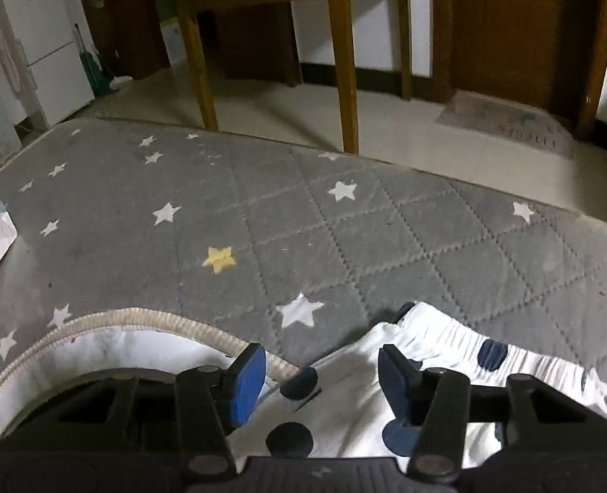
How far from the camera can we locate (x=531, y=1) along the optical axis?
1331mm

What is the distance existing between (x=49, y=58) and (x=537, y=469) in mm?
3381

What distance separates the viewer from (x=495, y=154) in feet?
4.734

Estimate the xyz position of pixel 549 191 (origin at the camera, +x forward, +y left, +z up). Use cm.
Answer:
(123.6, -93.0, 21.7)

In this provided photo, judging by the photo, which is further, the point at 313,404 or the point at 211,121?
the point at 211,121

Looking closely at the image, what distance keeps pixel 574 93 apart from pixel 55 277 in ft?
7.079

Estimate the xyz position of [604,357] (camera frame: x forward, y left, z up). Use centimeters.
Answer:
(16.3, -17.1, -6.2)

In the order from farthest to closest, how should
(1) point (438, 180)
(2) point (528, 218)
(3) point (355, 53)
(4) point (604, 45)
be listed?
(3) point (355, 53) → (4) point (604, 45) → (1) point (438, 180) → (2) point (528, 218)

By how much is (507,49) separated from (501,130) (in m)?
0.472

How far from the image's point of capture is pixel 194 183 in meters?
0.335

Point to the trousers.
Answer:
(430,367)

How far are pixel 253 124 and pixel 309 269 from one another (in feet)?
5.843

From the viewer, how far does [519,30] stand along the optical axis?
1.463 m

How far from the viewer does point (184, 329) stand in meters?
0.223

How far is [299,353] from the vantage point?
201 millimetres

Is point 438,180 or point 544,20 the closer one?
point 438,180

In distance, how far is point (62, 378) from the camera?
8.10 inches

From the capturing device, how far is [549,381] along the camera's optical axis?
6.13 inches
